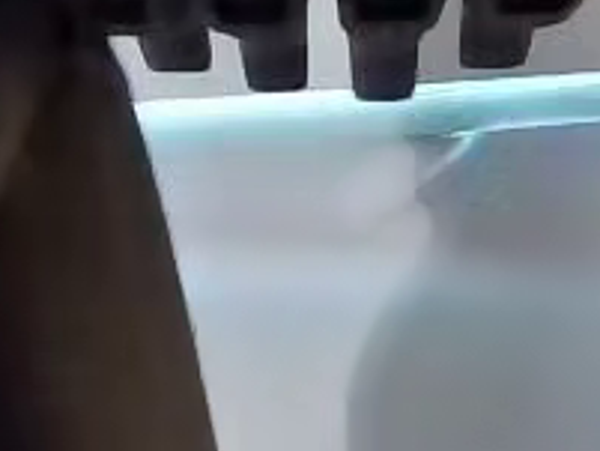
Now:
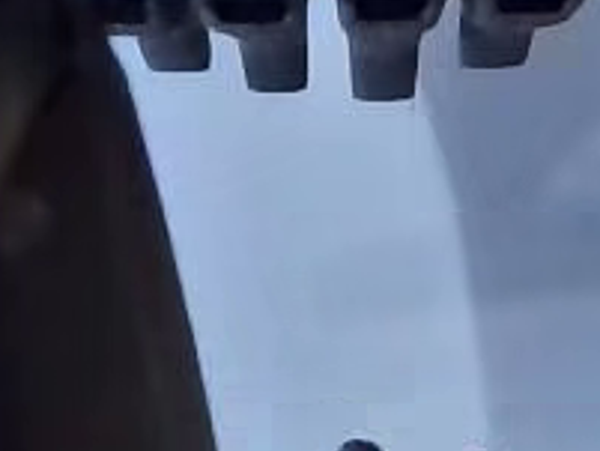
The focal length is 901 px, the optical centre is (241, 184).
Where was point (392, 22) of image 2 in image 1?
on the gripper
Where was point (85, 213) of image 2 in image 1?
on the gripper
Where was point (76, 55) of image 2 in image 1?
on the gripper
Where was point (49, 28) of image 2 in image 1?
on the gripper
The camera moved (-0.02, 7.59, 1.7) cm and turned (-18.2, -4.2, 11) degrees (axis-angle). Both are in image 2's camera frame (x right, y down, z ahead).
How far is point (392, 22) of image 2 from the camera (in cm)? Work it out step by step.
Match in image 1: it moves with the camera, so can't triangulate
Depth by eye ~ 13.1 cm
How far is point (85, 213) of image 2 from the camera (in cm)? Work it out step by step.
Match in image 1: it moves with the camera, so can't triangulate
Depth by eye ~ 6.2 cm
